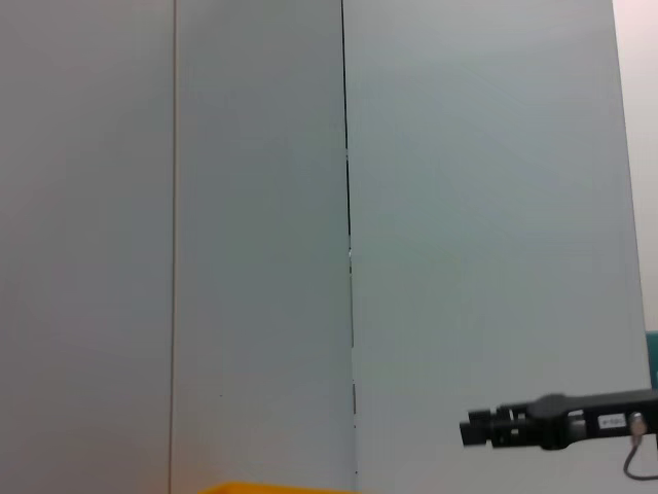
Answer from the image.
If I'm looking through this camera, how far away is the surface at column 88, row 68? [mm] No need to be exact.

549 mm.

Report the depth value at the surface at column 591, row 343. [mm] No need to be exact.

819 mm.

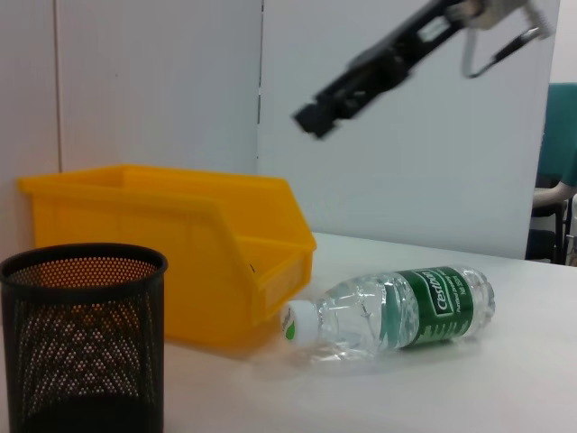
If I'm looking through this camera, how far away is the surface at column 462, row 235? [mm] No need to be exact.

781 mm.

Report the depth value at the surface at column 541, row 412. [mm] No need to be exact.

360 mm.

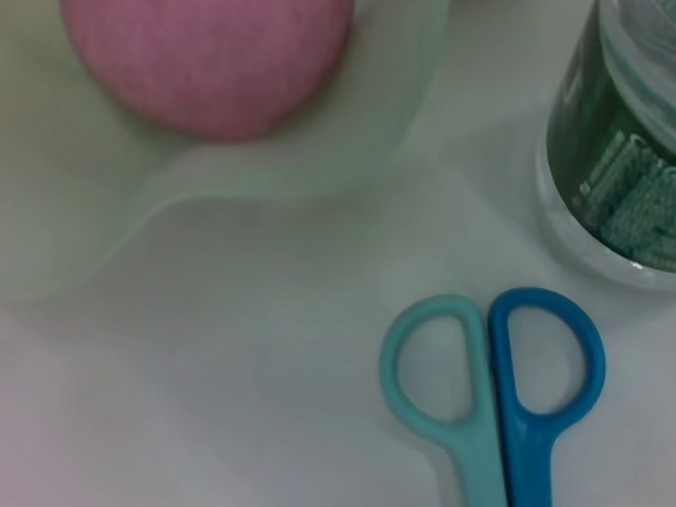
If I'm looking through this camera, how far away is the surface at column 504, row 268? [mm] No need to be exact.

213 mm.

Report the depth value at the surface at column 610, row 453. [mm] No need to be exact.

200 mm.

